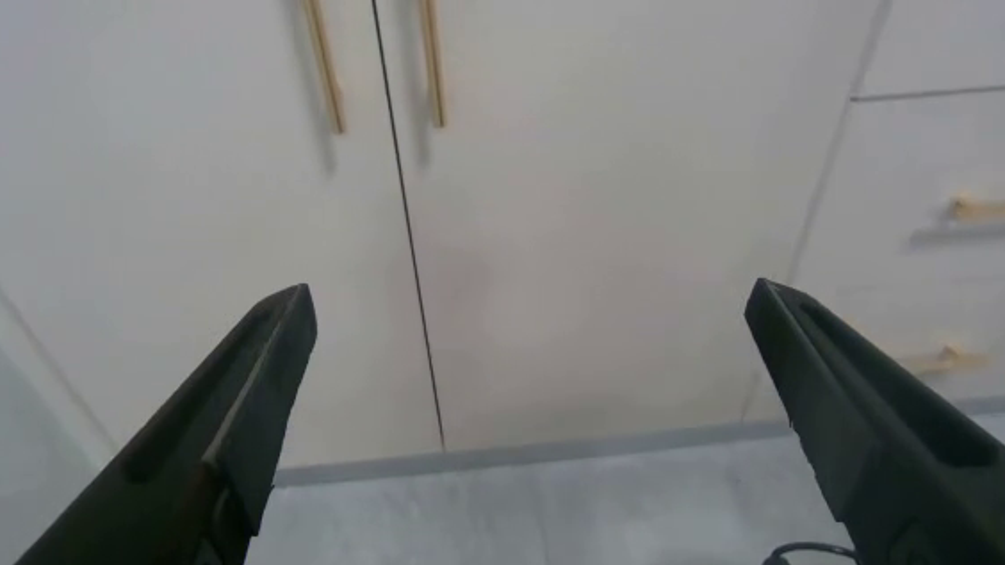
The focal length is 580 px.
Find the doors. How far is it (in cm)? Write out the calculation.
Location: (617, 212)
Edges: (419, 224), (800, 224)
Size in pixels = 800 - 419 = 381 px
Actual size ≈ 40.2 cm
Distance from the camera = focal length · actual size / size in pixels = 580 · 40.2 / 381 = 61.2 cm
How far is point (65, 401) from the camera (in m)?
0.646
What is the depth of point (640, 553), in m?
0.796
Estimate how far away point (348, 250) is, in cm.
57.2
